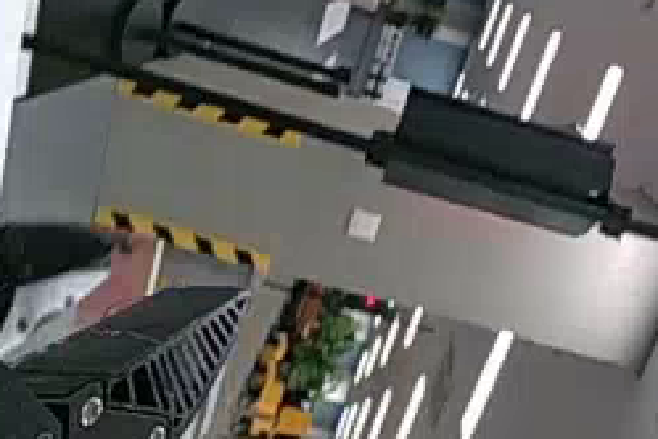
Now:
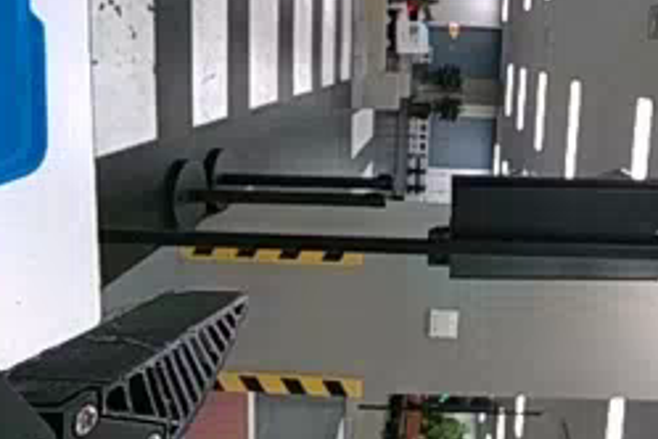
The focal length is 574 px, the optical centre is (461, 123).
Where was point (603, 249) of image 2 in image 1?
[536, 194]
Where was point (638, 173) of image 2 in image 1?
[590, 133]
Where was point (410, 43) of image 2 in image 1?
out of view
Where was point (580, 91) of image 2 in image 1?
[558, 42]
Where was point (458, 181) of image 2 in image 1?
[416, 93]
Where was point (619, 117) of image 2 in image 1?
[587, 78]
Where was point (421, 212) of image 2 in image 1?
[371, 114]
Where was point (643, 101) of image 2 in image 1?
[614, 69]
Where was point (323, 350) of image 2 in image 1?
[242, 220]
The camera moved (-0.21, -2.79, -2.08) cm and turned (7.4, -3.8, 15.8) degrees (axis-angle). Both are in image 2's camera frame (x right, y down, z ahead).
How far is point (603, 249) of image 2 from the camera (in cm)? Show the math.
Match in image 1: (536, 194)
Lens distortion: small
Corrected for the turn = (536, 194) rotated by (-7.4, 3.8, -15.8) degrees = (604, 242)
Shift in y = 242 - 249 = -7 px, too small to triangulate
Estimated depth ~ 170.3 cm
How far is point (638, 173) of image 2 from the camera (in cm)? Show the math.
Match in image 1: (590, 133)
Lens distortion: small
Corrected for the turn = (590, 133) rotated by (-7.4, 3.8, -15.8) degrees = (639, 166)
Shift in y = 166 - 173 = -7 px, too small to triangulate
Estimated depth ~ 440.5 cm
